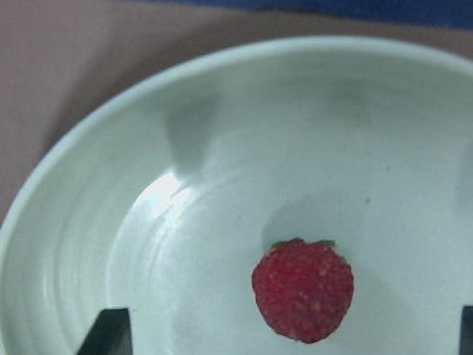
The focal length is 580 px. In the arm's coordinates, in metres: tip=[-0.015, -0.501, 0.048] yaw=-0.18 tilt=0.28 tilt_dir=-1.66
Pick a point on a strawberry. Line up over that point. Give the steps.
Strawberry: at (302, 282)
Spot straight below the gripper: (292, 299)
Offset right in the picture ≈ 0.002 m
Offset up in the picture ≈ 0.003 m
Picture right, in the arm's axes = (cos(yaw), sin(yaw)) = (cos(-0.18), sin(-0.18)) = (0.984, -0.179)
Picture up, in the arm's axes = (-sin(yaw), cos(yaw)) = (0.179, 0.984)
Move = offset right × picture right + offset up × picture up = 0.002 × (0.984, -0.179) + 0.003 × (0.179, 0.984) = (0.003, 0.003) m
Goal = tip + move = (-0.015, -0.501) + (0.003, 0.003) = (-0.012, -0.498) m
Length of the move = √(0.003² + 0.003²) = 0.004 m
Lined up already (within 0.02 m)? 0.004 < 0.02, so yes
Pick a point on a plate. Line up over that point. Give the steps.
Plate: at (457, 191)
Spot straight below the gripper: (292, 299)
Offset right in the picture ≈ 0.051 m
Offset up in the picture ≈ 0.021 m
Picture right, in the arm's axes = (cos(yaw), sin(yaw)) = (cos(-0.18), sin(-0.18)) = (0.984, -0.179)
Picture up, in the arm's axes = (-sin(yaw), cos(yaw)) = (0.179, 0.984)
Move = offset right × picture right + offset up × picture up = 0.051 × (0.984, -0.179) + 0.021 × (0.179, 0.984) = (0.054, 0.012) m
Goal = tip + move = (-0.015, -0.501) + (0.054, 0.012) = (0.039, -0.489) m
Length of the move = √(0.054² + 0.012²) = 0.055 m
Lined up already (within 0.02 m)? 0.055 ≥ 0.02, so no
